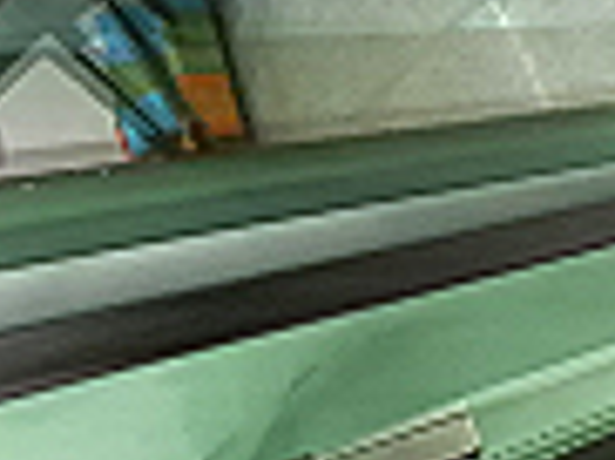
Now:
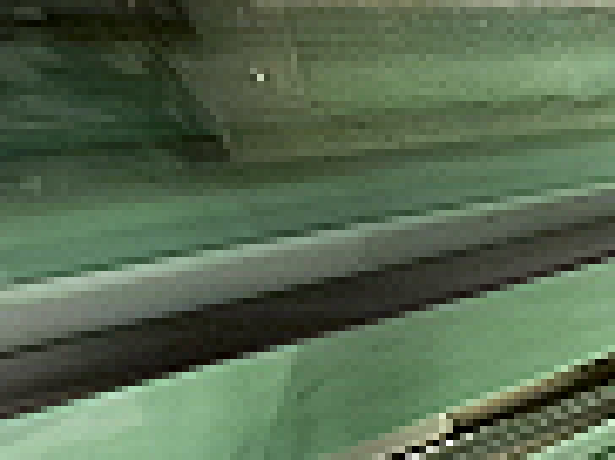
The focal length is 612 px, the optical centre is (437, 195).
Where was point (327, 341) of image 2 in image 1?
[187, 244]
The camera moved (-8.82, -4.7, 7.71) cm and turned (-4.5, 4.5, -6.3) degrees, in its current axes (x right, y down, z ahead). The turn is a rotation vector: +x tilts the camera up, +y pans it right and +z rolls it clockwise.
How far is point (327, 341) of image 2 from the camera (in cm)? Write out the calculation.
In image 1: (187, 244)
Lens distortion: small
Without the rotation = (187, 244) rotated by (4.5, -4.5, 6.3) degrees = (128, 165)
Disparity in x = 128 - 327 = -199 px
Pixels from centre = 128 - 437 = -309 px
Depth = (focal length * move right - pixels from centre * move ahead) / disparity = (612 * (-8.82) - (-309) * 7.71) / (-199) = (-5397.84 - (-2382.39)) / (-199) = -3015.45 / (-199) = 15.2 cm
